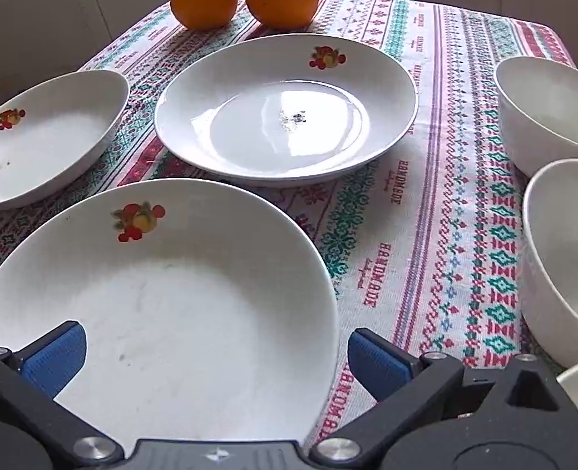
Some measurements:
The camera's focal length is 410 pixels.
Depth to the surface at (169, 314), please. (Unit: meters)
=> 0.195 m.
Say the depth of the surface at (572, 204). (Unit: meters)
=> 0.182 m.
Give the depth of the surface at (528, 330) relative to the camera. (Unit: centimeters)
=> 17.7 cm.
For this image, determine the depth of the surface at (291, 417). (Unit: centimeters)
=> 14.0 cm.
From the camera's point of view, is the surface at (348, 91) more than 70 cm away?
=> No.
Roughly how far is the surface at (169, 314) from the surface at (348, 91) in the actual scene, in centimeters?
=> 21.5 cm.
